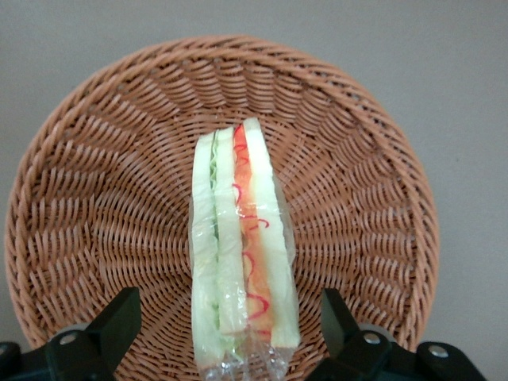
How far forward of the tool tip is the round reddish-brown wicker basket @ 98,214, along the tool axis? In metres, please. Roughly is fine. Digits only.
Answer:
0.09
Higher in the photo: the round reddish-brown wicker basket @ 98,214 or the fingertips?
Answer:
the round reddish-brown wicker basket @ 98,214
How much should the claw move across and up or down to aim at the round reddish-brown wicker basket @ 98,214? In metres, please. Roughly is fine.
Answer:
0.12 left, 0.02 up
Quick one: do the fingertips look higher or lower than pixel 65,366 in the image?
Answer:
higher
